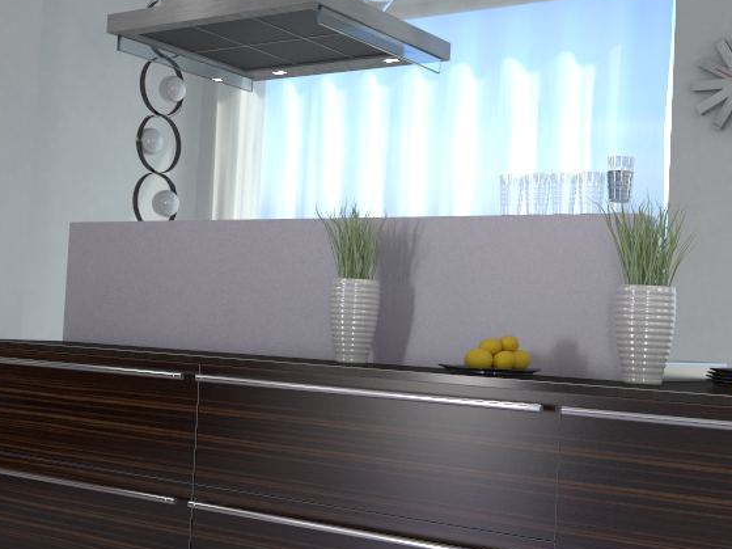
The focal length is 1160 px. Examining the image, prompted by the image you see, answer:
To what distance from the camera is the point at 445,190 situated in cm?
686

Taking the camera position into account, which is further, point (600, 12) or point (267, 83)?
point (267, 83)

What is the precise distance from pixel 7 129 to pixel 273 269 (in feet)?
7.81

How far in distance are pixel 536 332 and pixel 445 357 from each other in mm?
293

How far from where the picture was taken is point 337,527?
2955 millimetres

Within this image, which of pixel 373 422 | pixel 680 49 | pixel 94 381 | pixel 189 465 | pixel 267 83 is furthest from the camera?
pixel 267 83

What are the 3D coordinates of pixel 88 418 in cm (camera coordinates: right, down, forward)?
(-85, 44, 353)

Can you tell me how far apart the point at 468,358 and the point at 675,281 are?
323 cm

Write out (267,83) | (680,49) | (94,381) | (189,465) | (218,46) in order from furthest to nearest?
(267,83)
(680,49)
(218,46)
(94,381)
(189,465)

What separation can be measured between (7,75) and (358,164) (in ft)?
7.85

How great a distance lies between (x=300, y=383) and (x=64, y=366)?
34.1 inches

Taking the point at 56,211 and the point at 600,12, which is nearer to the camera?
the point at 600,12

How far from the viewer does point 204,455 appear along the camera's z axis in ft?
10.7

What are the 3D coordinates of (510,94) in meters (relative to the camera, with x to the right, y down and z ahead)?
(0.82, -1.03, 6.70)

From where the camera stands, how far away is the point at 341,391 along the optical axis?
2972mm

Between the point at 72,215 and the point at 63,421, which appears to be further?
the point at 72,215

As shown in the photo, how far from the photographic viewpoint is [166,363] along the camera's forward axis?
3370mm

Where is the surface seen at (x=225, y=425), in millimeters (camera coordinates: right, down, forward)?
(-393, 422, 3234)

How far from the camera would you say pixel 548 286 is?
3.25 meters

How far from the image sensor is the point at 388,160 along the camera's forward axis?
23.1 ft

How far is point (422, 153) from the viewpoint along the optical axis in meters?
6.91

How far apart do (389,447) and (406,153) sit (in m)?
4.26

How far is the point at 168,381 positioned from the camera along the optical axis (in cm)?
336
